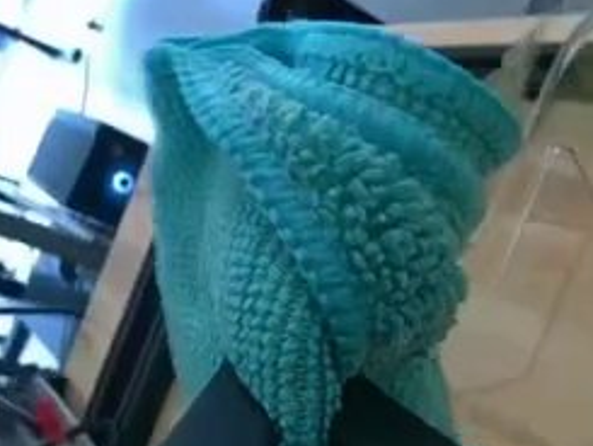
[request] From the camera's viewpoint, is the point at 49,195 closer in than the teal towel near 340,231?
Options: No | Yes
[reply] No
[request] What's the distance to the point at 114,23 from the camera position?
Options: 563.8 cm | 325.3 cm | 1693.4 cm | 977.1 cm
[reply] 325.3 cm
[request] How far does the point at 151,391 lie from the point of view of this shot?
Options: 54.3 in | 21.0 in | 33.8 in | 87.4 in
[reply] 21.0 in
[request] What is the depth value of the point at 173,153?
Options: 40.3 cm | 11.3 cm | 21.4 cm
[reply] 11.3 cm
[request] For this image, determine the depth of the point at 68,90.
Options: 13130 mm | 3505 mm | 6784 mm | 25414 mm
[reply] 3505 mm
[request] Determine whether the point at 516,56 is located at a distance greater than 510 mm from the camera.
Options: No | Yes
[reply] No
